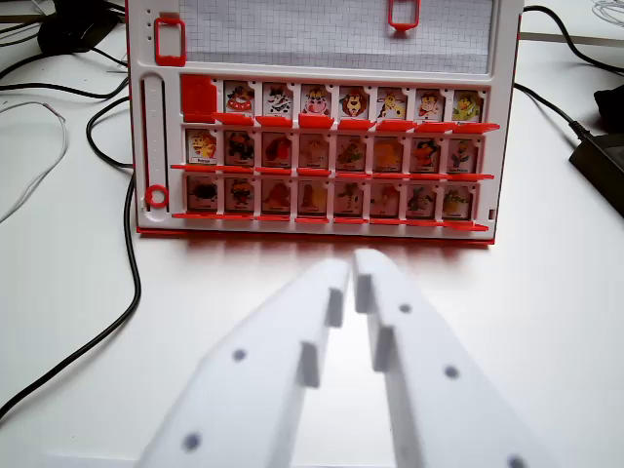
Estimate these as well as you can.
Query: Need depth of the white table at pixel [556, 292] from the camera. [centimeters]
Result: 27.3 centimeters.
Query: Work out how far the spot at [539, 78] is from the camera's viewpoint. [centimeters]
Result: 47.4 centimeters.
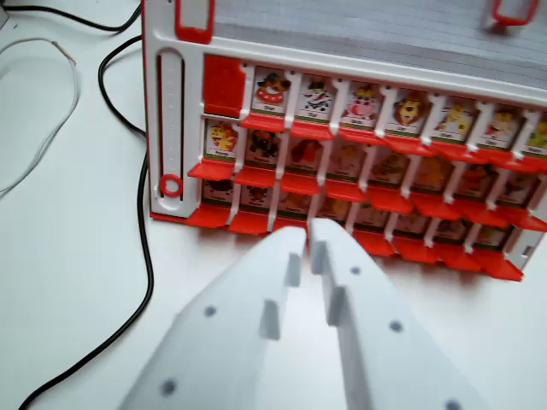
Query: Need depth of the spot at [409, 284] from the camera. [centimeters]
Result: 24.3 centimeters.
Query: Work out how far the spot at [513, 190] is from the camera's viewpoint. [centimeters]
Result: 21.7 centimeters.
